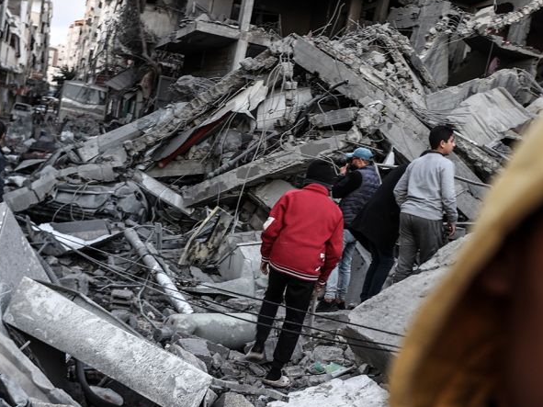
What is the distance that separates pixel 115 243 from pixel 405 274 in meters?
4.35

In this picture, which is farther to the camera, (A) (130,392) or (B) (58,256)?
(B) (58,256)

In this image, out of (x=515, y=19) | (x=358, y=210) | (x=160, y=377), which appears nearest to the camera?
(x=160, y=377)

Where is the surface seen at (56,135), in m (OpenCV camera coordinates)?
(-8.28, -2.57, 23.82)

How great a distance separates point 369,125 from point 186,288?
157 inches

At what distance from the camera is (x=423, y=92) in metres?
12.7

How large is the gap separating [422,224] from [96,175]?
7.27 metres

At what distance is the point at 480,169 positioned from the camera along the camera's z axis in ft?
31.2

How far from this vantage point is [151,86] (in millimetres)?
27804

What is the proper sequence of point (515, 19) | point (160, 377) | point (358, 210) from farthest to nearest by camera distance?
point (515, 19)
point (358, 210)
point (160, 377)

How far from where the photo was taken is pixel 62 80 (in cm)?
4874

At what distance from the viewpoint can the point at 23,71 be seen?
60896mm

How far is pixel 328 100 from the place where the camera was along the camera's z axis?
11145mm

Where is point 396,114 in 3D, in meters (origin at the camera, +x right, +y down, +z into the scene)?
(1.95, -1.38, 9.95)

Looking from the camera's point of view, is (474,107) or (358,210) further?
(474,107)

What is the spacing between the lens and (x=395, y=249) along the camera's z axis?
877 centimetres

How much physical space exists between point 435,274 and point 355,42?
8.66m

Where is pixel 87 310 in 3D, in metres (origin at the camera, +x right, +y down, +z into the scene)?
(-1.29, 0.76, 4.26)

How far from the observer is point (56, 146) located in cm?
1843

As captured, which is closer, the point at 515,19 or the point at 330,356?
the point at 330,356

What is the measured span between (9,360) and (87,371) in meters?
1.06

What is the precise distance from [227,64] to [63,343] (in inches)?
721

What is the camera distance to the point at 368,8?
23110 mm
